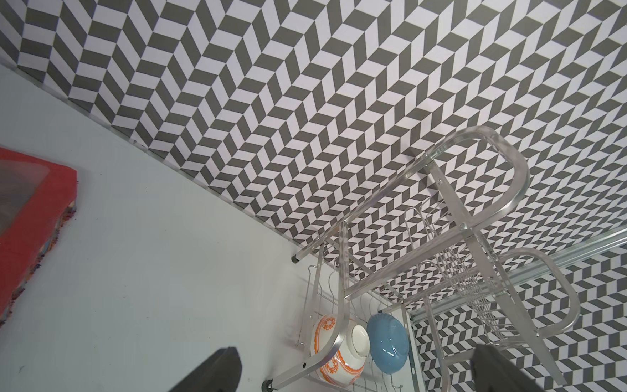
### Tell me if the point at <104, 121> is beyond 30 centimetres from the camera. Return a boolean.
true

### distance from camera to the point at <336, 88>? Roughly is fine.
~37 centimetres

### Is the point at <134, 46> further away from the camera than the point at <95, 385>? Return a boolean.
true

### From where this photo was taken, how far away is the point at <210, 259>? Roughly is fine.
~41 centimetres

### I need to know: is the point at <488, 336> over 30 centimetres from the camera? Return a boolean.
true

